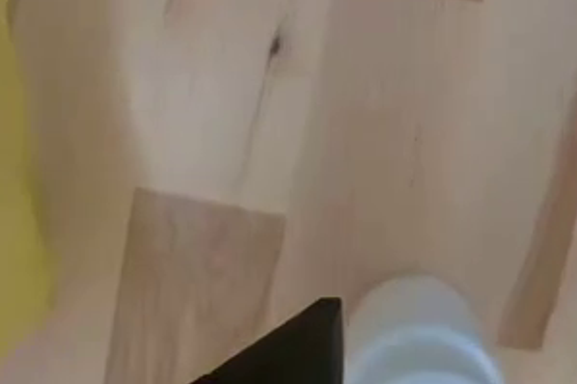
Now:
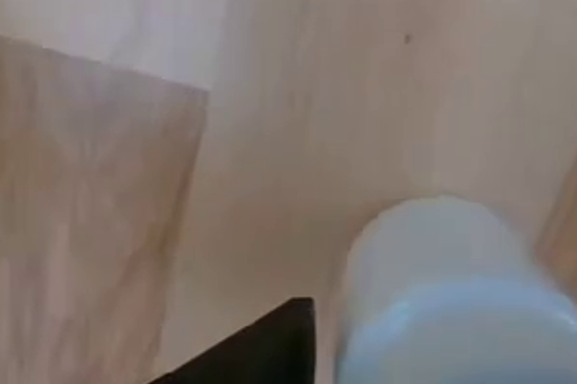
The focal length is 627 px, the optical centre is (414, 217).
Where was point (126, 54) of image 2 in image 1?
[233, 197]
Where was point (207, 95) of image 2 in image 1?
[285, 220]
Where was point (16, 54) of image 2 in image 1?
[164, 201]
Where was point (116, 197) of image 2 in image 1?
[225, 288]
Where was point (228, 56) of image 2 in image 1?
[297, 194]
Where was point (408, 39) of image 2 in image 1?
[412, 177]
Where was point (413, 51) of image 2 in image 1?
[416, 184]
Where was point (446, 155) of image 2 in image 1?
[441, 250]
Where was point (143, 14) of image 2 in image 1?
[244, 171]
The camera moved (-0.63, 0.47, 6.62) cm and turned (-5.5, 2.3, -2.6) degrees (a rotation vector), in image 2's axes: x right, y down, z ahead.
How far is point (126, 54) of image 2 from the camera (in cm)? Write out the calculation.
Same point in image 1: (233, 197)
Lens distortion: small
With the camera's turn undone = (233, 197) rotated by (5.5, -2.3, 2.6) degrees = (206, 127)
Parallax in x = 206 - 126 = 80 px
Pixels from centre = 206 - 414 = -208 px
Depth = (focal length * move right - pixels from centre * move ahead) / parallax = (627 * (-0.63) - (-208) * 6.62) / 80 = (-395.01 - (-1376.96)) / 80 = 981.95 / 80 = 12.3 cm
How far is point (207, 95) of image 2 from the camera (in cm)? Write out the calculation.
Same point in image 1: (285, 220)
Lens distortion: small
With the camera's turn undone = (285, 220) rotated by (5.5, -2.3, 2.6) degrees = (259, 153)
Parallax in y = 153 - 95 = 58 px
Pixels from centre = 153 - 217 = -64 px
Depth = (focal length * move down - pixels from centre * move ahead) / parallax = (627 * 0.47 - (-64) * 6.62) / 58 = (294.69 - (-423.68)) / 58 = 718.37 / 58 = 12.4 cm
